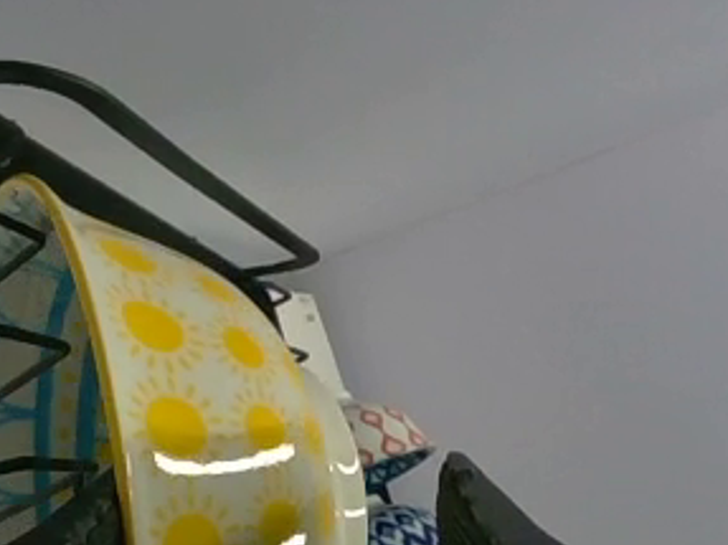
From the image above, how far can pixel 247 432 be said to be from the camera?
144mm

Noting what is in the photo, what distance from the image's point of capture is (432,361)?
103.6 cm

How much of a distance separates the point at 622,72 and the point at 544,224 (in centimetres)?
35.3

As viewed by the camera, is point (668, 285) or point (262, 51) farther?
point (668, 285)

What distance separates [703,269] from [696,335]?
6.6 centimetres

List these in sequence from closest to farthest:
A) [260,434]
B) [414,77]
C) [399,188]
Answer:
1. [260,434]
2. [414,77]
3. [399,188]

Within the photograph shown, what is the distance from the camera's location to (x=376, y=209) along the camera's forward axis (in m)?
0.861

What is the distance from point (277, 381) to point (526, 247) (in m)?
0.886

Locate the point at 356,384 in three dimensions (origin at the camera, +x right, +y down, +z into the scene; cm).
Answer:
(-0.9, 12.0, 105.0)

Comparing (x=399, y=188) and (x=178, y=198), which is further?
(x=399, y=188)

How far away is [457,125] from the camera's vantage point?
2.171 ft

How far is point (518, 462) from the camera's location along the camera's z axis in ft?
3.322

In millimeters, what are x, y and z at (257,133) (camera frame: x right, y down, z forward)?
(-56, -72, 521)

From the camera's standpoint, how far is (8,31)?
0.313 metres

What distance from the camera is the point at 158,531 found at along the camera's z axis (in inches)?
4.96

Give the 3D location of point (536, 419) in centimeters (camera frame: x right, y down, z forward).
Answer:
(17.6, 15.2, 101.2)

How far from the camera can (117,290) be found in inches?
5.60

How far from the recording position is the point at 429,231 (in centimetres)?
104.4

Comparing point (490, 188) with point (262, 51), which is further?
point (490, 188)

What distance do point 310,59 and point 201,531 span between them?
330 mm

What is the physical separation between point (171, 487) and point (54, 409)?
0.231 ft

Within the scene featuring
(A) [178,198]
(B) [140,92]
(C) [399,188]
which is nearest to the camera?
(B) [140,92]

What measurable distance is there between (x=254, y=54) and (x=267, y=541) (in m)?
0.296
